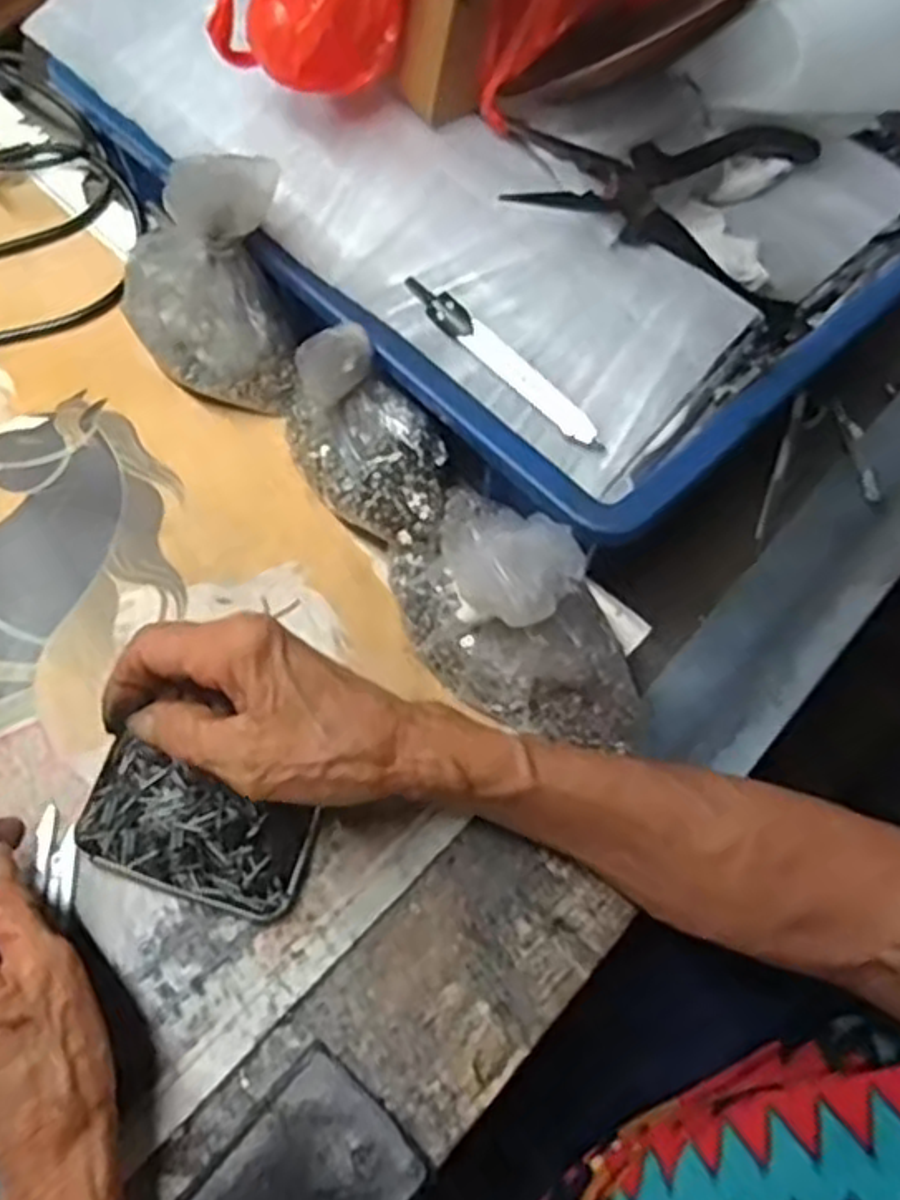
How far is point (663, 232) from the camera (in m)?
0.415
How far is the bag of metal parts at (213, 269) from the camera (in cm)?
47.6
